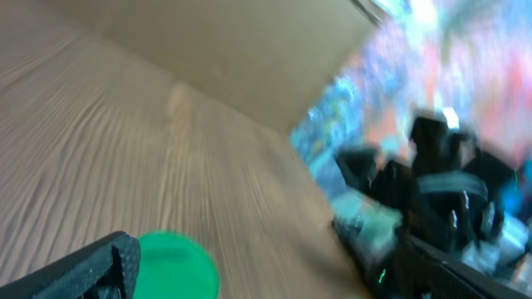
Question: Which side of the fingers is the lid on, and how far over? Tell me briefly.
Answer: It comes to 55 millimetres to the left.

Question: find the forward offset of the lid from the fingertips along the tool axis
Tell me briefly.
Answer: 48 millimetres forward.

Question: Does the robot need to move its hand up or down, as its camera sees things, to point at the lid? Tell me briefly.
Answer: Down.

